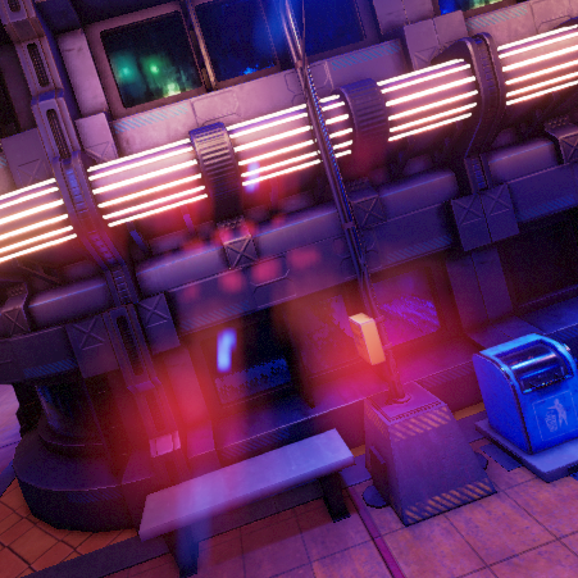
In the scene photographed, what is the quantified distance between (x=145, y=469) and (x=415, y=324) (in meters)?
4.61

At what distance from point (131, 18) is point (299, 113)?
3.02 m

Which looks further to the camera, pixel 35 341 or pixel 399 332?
pixel 399 332

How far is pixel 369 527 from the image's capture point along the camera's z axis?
16.0ft

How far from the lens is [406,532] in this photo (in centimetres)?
471

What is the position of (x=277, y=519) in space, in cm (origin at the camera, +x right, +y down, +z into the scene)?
(-19, 278, 532)

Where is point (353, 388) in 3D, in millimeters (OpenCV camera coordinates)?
(899, 1445, 6432)

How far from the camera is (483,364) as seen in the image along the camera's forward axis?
17.7 feet

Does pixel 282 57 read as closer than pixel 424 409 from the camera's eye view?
No

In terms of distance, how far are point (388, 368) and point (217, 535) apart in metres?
2.94

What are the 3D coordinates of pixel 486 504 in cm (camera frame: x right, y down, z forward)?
(202, 222, 484)

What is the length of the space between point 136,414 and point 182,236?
2.66m

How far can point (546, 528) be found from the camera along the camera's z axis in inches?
174

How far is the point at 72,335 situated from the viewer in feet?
16.6

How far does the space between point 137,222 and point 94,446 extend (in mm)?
3702

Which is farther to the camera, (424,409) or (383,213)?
(383,213)

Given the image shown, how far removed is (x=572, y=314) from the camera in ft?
22.8

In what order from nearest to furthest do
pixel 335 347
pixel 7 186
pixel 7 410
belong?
pixel 7 186
pixel 335 347
pixel 7 410

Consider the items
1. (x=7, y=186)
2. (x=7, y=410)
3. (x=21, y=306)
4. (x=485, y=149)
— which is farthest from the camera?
(x=7, y=410)

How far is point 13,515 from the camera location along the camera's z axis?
679cm

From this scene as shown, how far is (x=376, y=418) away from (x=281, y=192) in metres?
3.05

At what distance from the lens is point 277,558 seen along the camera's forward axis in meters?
4.77

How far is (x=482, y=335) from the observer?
6.74 meters
